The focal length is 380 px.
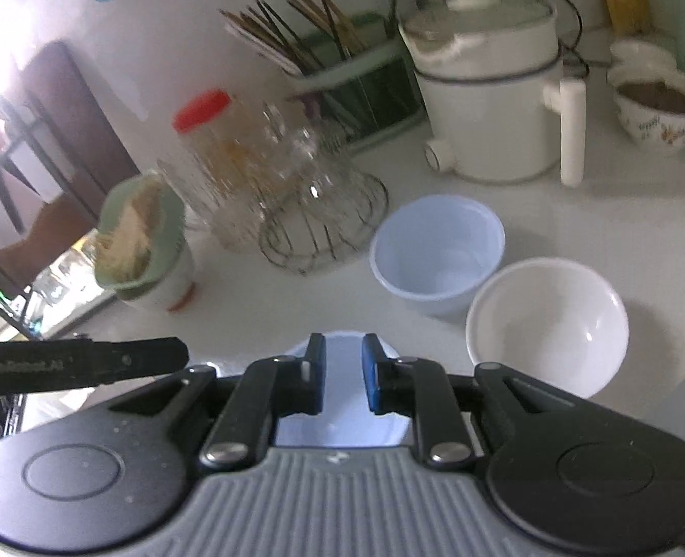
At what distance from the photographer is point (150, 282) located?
38.6 centimetres

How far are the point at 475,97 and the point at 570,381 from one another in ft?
0.87

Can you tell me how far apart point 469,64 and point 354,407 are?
1.034 ft

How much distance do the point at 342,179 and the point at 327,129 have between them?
0.12 m

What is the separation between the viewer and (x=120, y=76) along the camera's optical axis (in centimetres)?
44.1

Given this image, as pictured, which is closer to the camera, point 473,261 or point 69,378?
point 69,378

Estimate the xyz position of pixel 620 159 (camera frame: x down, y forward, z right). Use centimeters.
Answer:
(-13.4, 34.7, 33.4)

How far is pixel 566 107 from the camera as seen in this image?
0.27 metres

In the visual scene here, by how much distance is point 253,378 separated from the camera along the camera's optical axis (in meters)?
0.09

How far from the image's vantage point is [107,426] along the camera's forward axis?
0.06 meters

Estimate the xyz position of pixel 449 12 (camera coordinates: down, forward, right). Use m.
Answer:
(-0.265, 0.301, 0.109)

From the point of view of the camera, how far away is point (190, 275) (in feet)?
1.47

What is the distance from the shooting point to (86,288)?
1.825ft

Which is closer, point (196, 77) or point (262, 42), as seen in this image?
point (262, 42)

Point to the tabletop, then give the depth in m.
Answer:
[241,309], 0.419 m

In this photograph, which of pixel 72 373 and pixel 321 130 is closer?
pixel 72 373

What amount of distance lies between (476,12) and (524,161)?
0.17m

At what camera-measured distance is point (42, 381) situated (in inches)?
4.06
